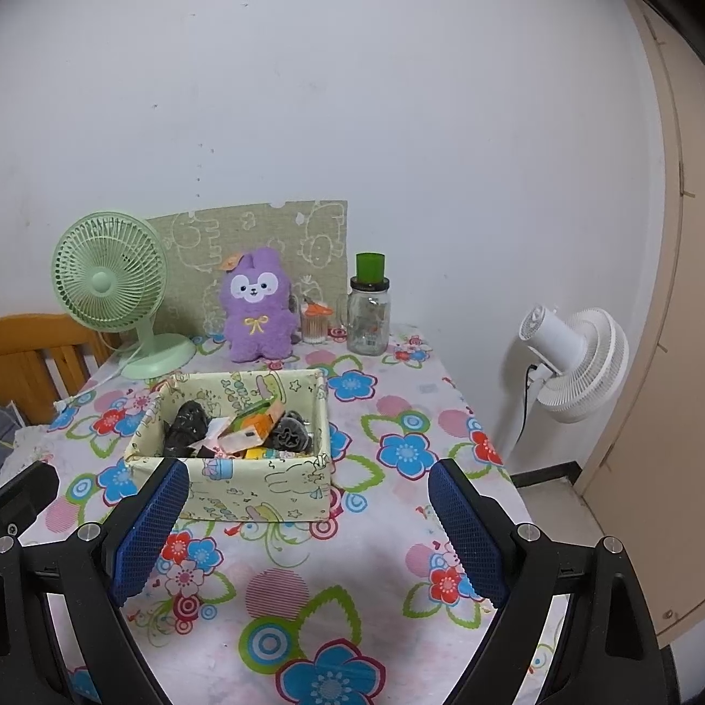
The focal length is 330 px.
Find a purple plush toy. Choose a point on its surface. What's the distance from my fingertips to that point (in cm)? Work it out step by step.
Where the fingertips would meet: at (310, 463), depth: about 12.9 cm
Purple plush toy: at (254, 294), depth: about 60.6 cm
Forward = object depth - fingertip depth = 60.6 - 12.9 = 47.7 cm
Right of the fingertips: about -10.0 cm
Down from the fingertips: about -17.9 cm
Total distance = sqrt(forward^2 + right^2 + down^2) = sqrt(47.7^2 + (-10.0)^2 + (-17.9)^2) = 51.9 cm
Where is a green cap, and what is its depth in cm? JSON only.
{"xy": [369, 263], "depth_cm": 55.2}
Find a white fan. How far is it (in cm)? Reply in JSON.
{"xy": [582, 351], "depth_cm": 55.7}
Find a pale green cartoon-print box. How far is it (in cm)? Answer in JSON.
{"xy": [227, 491], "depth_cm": 28.8}
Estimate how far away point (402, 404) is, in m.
0.495
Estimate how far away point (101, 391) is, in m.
0.557
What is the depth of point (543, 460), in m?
1.055
